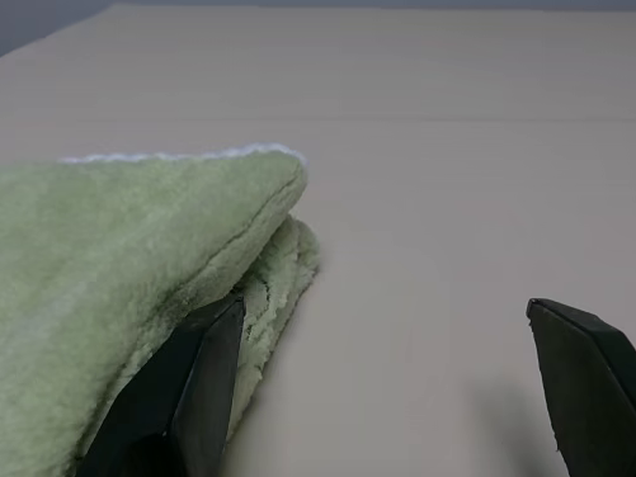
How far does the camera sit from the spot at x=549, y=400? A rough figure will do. About 10 cm.
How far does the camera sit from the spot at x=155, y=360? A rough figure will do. About 9 cm.
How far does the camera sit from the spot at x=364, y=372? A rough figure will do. About 16 cm.
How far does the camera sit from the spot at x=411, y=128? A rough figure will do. About 36 cm.
